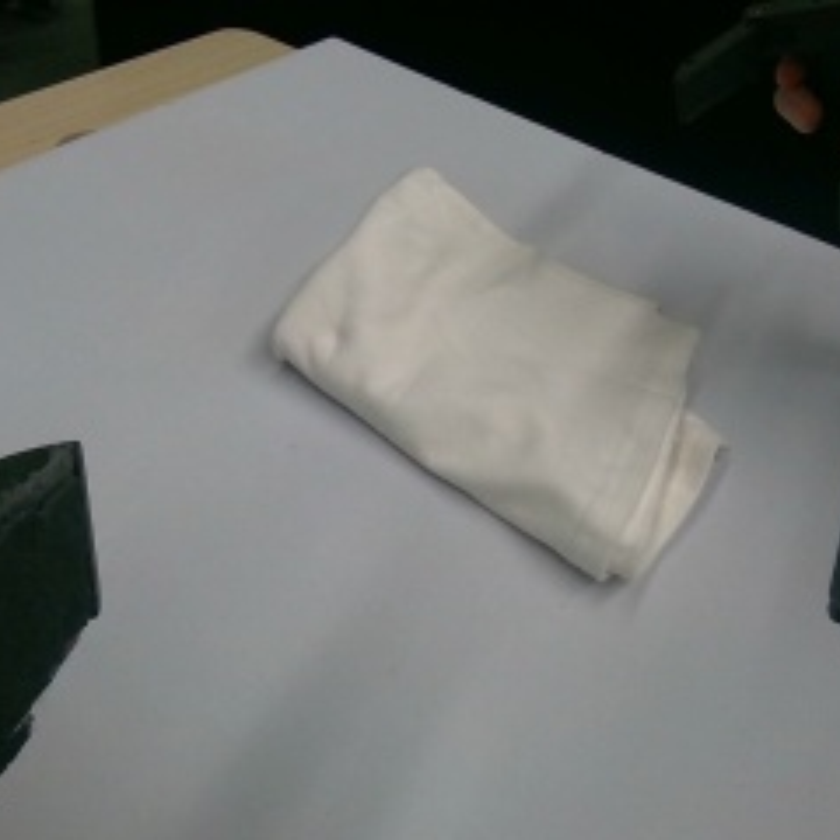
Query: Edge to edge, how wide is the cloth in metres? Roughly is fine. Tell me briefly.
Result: Around 0.19 metres, I'd say.
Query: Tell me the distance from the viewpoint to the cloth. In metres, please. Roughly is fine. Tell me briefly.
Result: 0.35 metres.
